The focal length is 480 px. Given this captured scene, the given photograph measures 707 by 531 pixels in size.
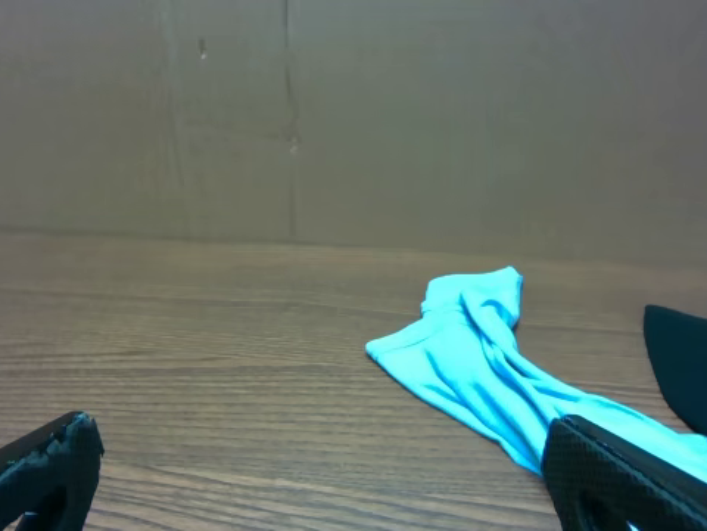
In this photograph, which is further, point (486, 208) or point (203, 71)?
point (486, 208)

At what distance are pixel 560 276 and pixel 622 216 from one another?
0.112 m

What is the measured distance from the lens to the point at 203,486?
295 mm

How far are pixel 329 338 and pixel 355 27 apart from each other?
0.337 meters

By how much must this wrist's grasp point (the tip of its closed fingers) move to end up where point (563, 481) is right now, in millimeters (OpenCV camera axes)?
(46, 6, -3)

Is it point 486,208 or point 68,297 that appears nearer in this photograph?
point 68,297

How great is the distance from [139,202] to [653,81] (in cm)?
63.0

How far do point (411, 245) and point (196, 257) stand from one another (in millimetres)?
278

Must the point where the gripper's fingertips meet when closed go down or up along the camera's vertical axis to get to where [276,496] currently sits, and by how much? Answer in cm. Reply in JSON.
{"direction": "down", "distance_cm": 10.8}

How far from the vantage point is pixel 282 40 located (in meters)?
0.530

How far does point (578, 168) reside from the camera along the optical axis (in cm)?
57.7

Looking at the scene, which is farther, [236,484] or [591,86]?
[591,86]

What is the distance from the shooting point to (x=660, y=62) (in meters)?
0.522

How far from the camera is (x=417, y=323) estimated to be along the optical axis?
0.456 metres

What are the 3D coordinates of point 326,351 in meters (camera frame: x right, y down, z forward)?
(-0.025, 0.077, 0.428)

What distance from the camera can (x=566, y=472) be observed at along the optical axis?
9.1 centimetres

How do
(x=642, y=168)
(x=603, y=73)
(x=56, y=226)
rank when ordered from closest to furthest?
(x=603, y=73), (x=642, y=168), (x=56, y=226)

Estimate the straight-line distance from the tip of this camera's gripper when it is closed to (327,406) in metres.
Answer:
0.281

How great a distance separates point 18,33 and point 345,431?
59.1cm

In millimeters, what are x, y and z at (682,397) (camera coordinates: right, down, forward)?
(254, 102, 385)

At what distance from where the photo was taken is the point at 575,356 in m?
0.436

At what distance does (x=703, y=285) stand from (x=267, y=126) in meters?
0.536

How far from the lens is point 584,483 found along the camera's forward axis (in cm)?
8.5

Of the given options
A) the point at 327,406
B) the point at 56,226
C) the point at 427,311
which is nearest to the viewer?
the point at 327,406

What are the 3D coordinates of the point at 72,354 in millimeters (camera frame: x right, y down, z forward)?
(-251, 80, 408)

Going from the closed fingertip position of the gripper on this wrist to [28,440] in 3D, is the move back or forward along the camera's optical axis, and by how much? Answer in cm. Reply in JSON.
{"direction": "back", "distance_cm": 2.2}

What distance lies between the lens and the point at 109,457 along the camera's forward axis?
1.017 ft
